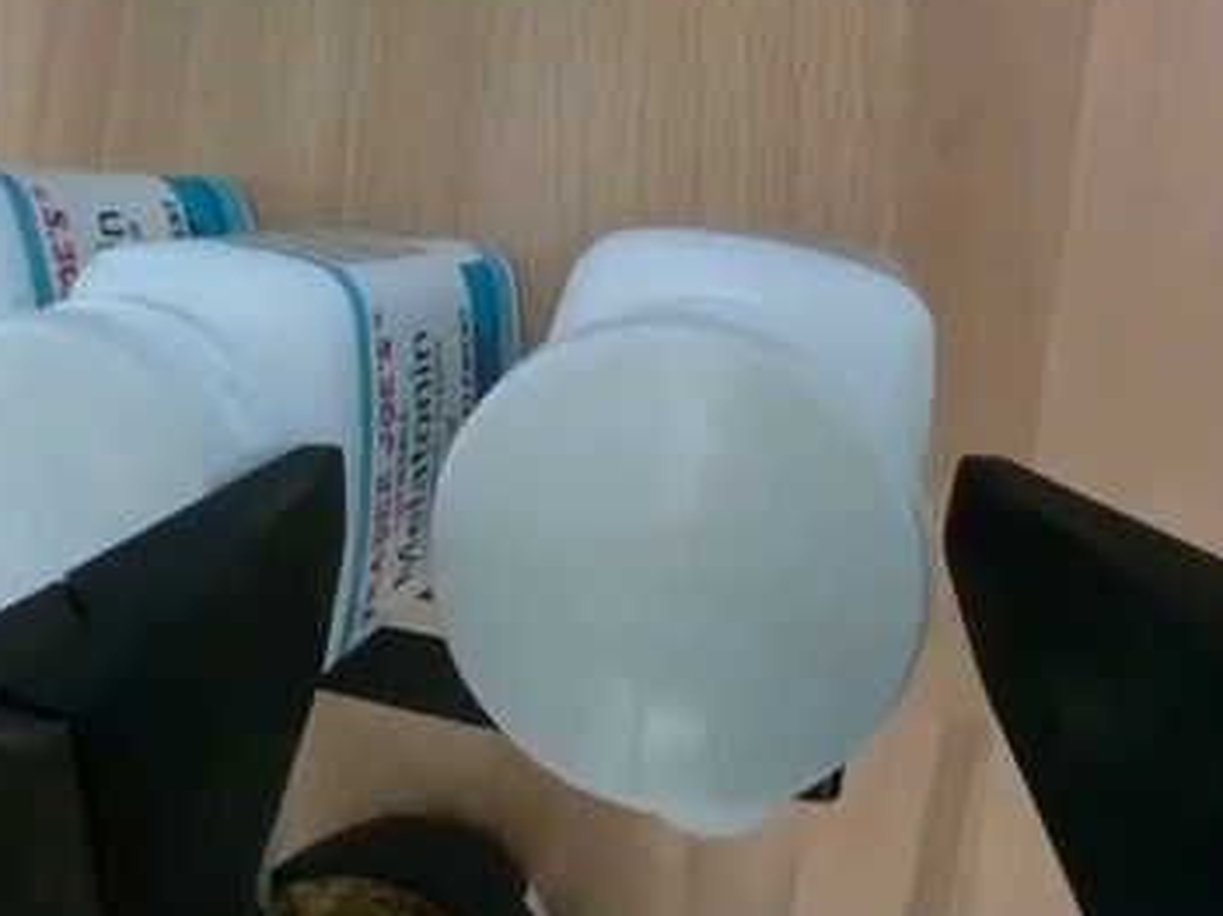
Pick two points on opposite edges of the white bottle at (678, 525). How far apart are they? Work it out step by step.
True span ≈ 3.9 cm
Edge pixels: (443, 478), (929, 575)
Apparent span = sqrt((929 - 443)^2 + (575 - 478)^2) = 496 px
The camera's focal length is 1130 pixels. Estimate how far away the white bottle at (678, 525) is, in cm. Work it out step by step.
Depth = focal length * true span / apparent span = 1130 * 3.9 / 496 = 8.9 cm
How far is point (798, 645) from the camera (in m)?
0.086
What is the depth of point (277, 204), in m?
0.184
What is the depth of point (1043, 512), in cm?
8.9
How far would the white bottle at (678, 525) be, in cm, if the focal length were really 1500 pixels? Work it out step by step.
Depth = focal length * true span / apparent span = 1500 * 3.9 / 496 = 11.8 cm
